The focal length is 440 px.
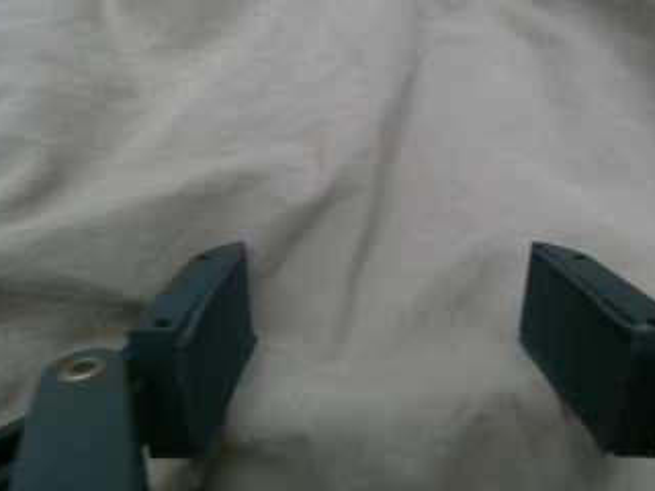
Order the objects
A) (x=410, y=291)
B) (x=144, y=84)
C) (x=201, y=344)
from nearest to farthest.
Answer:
(x=201, y=344) → (x=410, y=291) → (x=144, y=84)

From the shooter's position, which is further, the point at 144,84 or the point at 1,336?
the point at 144,84

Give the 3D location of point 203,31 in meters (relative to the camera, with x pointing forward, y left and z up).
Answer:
(0.153, 0.042, 0.073)

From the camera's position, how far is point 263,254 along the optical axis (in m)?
0.105

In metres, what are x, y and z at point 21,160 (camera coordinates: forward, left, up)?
(0.102, 0.070, 0.019)

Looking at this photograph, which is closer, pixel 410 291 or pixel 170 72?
pixel 410 291

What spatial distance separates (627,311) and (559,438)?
0.123 ft

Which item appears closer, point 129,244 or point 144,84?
point 129,244

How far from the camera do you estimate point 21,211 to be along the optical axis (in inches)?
3.83

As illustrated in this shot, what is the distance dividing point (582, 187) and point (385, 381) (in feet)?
0.288

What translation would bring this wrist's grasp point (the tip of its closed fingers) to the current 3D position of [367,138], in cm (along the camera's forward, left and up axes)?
(1.0, 0.3, 3.6)

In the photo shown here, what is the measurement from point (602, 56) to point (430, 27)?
0.066 metres

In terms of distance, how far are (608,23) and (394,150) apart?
11.7 centimetres

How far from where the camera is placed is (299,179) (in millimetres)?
108

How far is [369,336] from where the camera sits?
0.328 ft

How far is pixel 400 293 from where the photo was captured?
10.4 centimetres

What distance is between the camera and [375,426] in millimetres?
87

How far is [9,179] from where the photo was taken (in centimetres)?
9.9

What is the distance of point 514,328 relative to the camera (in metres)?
0.100

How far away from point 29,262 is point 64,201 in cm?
1.7

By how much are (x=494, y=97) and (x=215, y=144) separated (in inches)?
3.65

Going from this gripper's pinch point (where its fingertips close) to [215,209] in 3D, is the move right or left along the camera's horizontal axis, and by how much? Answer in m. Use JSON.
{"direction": "left", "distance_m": 0.040}

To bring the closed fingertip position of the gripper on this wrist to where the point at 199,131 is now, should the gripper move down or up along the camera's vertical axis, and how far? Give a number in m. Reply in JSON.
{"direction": "up", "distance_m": 0.036}

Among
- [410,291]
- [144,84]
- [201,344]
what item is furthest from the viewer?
[144,84]

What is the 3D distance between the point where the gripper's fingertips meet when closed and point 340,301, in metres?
0.016

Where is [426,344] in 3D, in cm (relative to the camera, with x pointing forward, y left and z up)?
(10.0, -2.3, -2.3)

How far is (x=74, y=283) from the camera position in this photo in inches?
3.62
